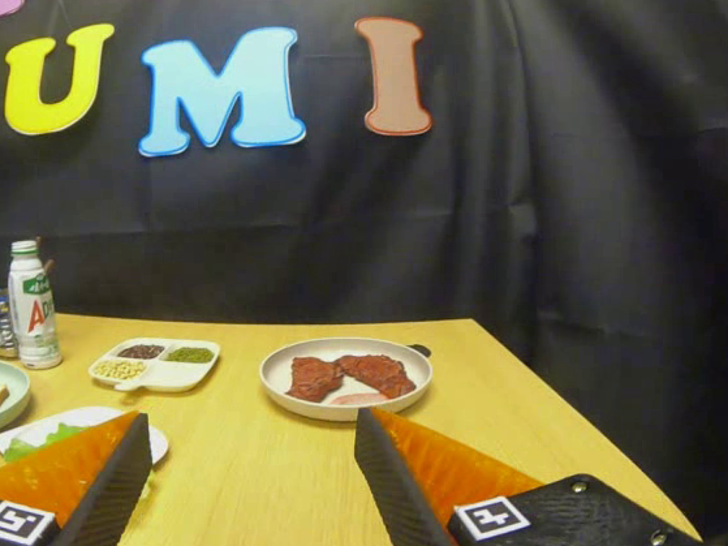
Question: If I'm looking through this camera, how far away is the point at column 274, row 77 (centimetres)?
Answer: Somewhere near 63.5 centimetres.

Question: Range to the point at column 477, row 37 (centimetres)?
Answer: It's about 61.6 centimetres away.

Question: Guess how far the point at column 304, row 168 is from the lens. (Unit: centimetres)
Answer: The camera is 66.2 centimetres from the point at column 304, row 168.

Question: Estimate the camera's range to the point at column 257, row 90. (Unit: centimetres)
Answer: Its depth is about 63.6 centimetres.

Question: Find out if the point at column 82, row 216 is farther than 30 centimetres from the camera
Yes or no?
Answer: Yes.

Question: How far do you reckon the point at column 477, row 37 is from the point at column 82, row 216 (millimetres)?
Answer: Approximately 797 millimetres.

